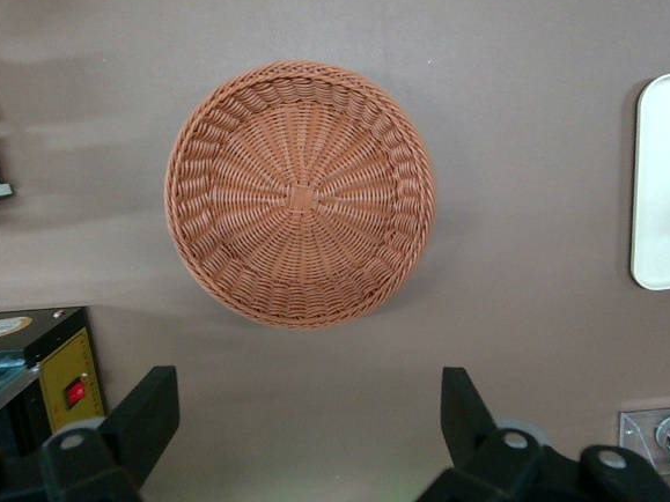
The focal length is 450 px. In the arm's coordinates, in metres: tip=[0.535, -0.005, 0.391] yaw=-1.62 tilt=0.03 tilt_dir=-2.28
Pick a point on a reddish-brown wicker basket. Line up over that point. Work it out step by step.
Reddish-brown wicker basket: at (301, 177)
Going straight down, the gripper lands at: (328, 216)
Gap right in the picture ~ -0.030 m
Gap up in the picture ~ 0.047 m
Picture right, in the arm's axes = (cos(yaw), sin(yaw)) = (cos(-1.62), sin(-1.62)) = (-0.049, -0.999)
Picture up, in the arm's axes = (-sin(yaw), cos(yaw)) = (0.999, -0.049)
Move = gap right * picture right + gap up * picture up = -0.030 * (-0.049, -0.999) + 0.047 * (0.999, -0.049) = (0.048, 0.028) m
New position = tip + move = (0.535, -0.005) + (0.048, 0.028) = (0.583, 0.023) m
Distance to move = sqrt(0.048**2 + 0.028**2) = 0.056 m
Lined up to begin with (within 0.02 m)? 0.056 >= 0.02, so no
